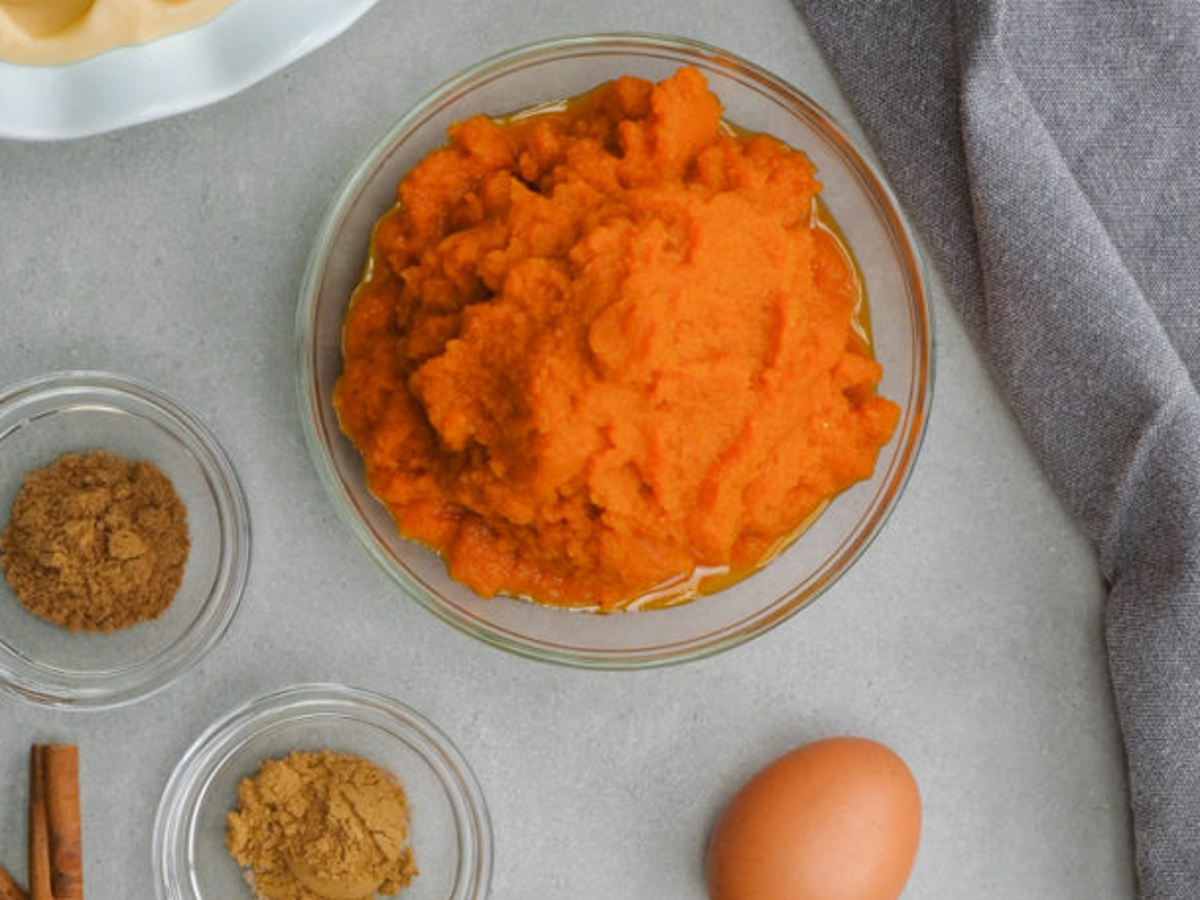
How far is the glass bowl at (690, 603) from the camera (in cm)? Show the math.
Edge pixels: (298, 352), (935, 352)
True span ~ 15.2 cm
Apparent span = 935 - 298 = 637 px
Focal length ~ 3830 px
Distance from the camera = focal length * true span / apparent span = 3830 * 15.2 / 637 = 91.4 cm
